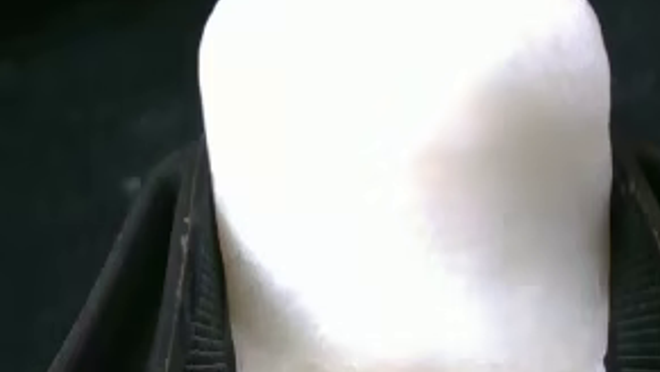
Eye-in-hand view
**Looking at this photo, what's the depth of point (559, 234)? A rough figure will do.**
From the viewpoint of this photo, point (559, 234) is 0.11 m away.

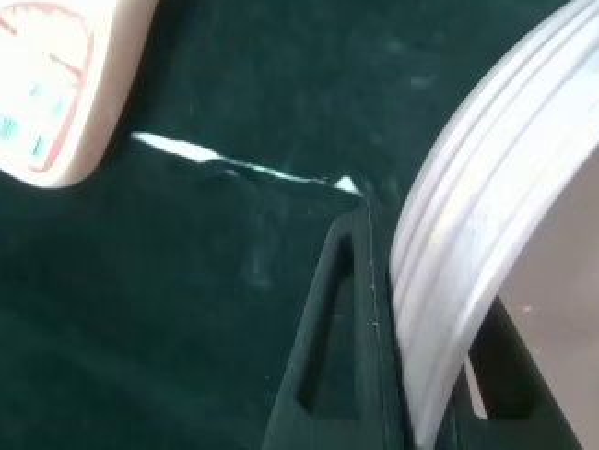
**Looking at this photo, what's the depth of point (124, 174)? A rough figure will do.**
From the viewpoint of this photo, point (124, 174) is 0.23 m away.

